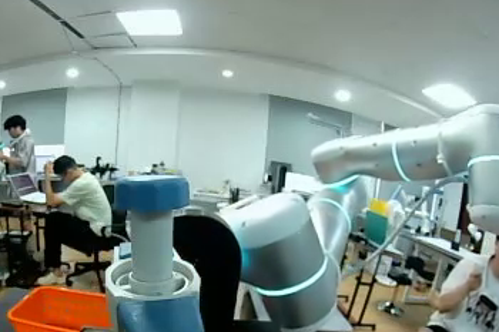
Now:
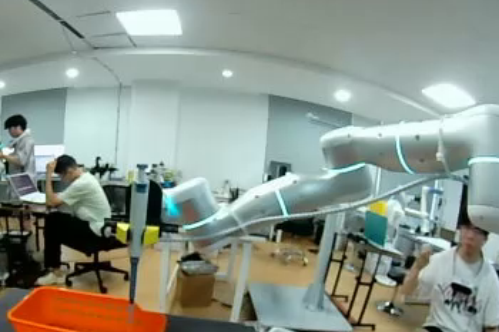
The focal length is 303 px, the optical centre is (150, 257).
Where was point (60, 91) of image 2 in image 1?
[60, 91]
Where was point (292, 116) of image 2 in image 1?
[293, 116]
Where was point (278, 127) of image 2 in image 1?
[279, 127]
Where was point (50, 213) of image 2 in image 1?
[51, 212]
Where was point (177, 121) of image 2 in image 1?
[177, 121]
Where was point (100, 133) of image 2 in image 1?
[100, 133]
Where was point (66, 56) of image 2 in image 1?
[66, 56]
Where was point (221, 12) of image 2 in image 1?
[221, 12]
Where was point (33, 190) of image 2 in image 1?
[33, 190]
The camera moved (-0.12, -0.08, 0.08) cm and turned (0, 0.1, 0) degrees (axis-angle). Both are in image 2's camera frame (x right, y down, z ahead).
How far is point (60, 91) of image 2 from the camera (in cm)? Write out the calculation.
In image 1: (60, 91)
Lens distortion: too large to triangulate
Depth by eye: about 508.6 cm
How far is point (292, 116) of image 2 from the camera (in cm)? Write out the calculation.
In image 1: (293, 116)
Lens distortion: too large to triangulate
Depth by eye: about 452.5 cm
